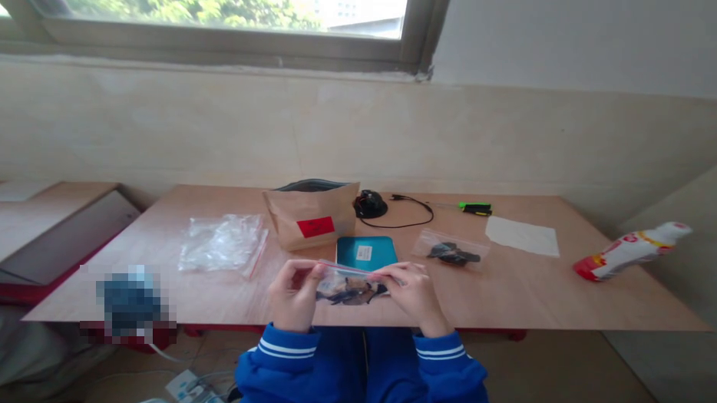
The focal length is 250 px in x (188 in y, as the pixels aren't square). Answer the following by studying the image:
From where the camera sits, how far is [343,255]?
51.5 cm

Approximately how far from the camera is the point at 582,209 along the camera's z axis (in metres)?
0.809

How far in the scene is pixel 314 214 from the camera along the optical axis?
1.503 ft

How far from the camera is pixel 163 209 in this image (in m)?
0.666

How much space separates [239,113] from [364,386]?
0.821 metres

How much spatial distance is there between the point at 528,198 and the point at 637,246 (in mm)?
368

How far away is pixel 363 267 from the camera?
0.489 m

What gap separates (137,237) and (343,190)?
0.528 metres

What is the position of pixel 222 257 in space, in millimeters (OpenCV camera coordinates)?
(-287, 157, 505)

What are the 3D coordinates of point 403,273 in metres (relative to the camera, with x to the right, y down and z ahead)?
(0.062, 0.132, 0.318)

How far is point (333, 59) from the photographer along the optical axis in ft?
1.809

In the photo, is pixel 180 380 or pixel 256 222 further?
pixel 180 380

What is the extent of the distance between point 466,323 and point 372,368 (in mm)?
217

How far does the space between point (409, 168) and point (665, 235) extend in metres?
0.529

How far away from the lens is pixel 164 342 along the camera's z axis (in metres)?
0.828

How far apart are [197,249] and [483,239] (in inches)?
26.36

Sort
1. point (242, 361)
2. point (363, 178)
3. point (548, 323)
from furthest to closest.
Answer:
point (363, 178)
point (548, 323)
point (242, 361)

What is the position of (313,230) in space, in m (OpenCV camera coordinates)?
(-0.091, 0.078, 0.492)

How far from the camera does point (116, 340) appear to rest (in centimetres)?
40.6

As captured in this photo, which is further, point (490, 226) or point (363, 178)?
point (363, 178)

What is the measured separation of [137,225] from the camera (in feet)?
2.005

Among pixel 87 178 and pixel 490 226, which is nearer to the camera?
pixel 490 226

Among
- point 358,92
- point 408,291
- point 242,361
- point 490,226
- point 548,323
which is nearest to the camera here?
point 242,361
